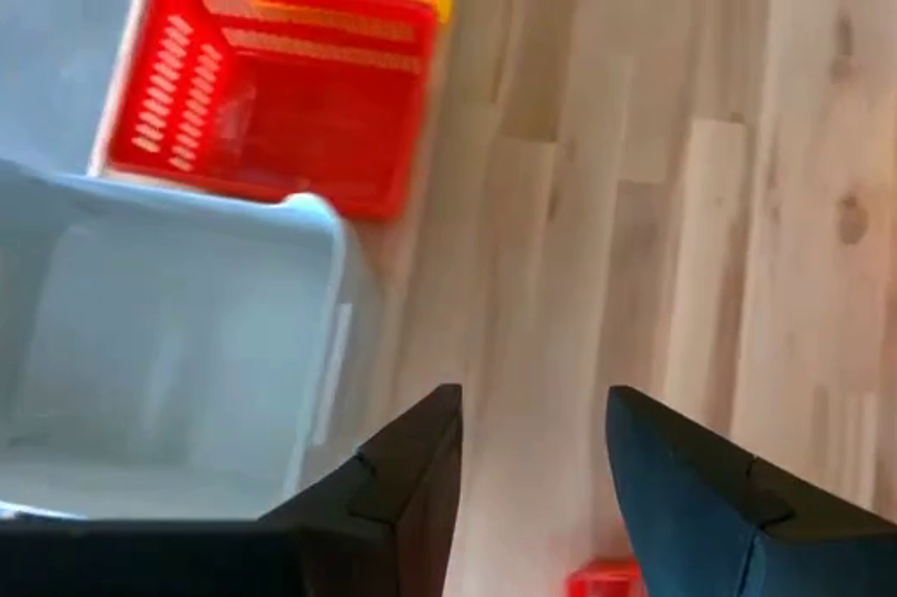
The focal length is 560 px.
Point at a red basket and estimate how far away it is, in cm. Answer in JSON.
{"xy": [273, 97], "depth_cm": 35.5}
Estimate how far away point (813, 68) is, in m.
0.376
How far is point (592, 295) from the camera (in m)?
0.361
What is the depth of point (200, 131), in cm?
34.0
